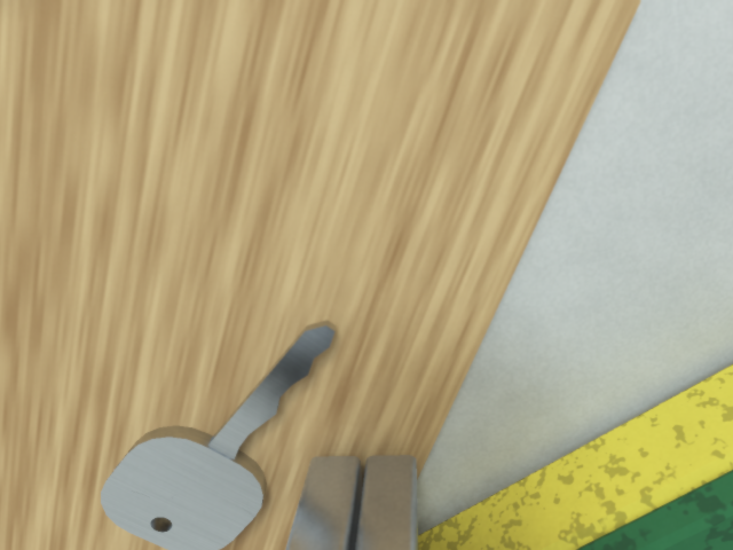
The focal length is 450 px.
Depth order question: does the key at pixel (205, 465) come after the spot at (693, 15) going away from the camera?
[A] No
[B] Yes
[B] Yes

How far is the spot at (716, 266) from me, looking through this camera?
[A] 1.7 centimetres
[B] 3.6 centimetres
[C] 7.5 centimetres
[C] 7.5 centimetres

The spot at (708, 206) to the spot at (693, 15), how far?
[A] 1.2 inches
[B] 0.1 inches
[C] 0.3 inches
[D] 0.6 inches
[A] 1.2 inches

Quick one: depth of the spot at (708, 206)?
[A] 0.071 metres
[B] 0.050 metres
[A] 0.071 metres

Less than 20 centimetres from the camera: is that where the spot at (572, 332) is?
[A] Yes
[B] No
[A] Yes

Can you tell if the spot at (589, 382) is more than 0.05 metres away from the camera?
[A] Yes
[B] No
[A] Yes

